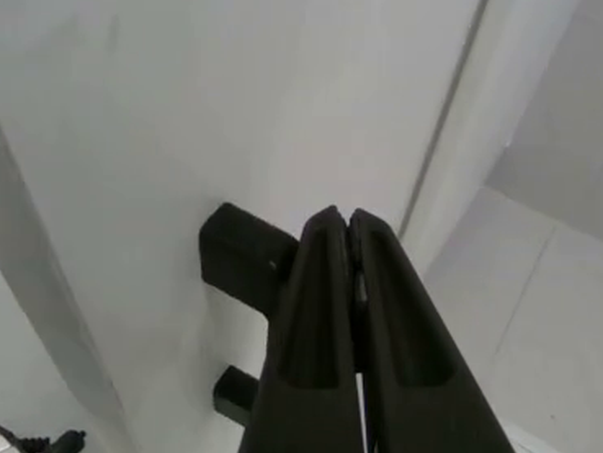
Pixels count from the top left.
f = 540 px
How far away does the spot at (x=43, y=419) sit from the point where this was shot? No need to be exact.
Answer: 0.75 metres
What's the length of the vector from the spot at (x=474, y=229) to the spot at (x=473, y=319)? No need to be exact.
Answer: 0.21 metres
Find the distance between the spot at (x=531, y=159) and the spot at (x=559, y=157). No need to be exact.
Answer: 0.05 metres
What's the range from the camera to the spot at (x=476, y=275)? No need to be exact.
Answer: 0.96 metres
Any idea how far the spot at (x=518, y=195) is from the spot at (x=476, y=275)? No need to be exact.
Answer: 0.25 metres
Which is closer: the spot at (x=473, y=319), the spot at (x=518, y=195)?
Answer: The spot at (x=473, y=319)
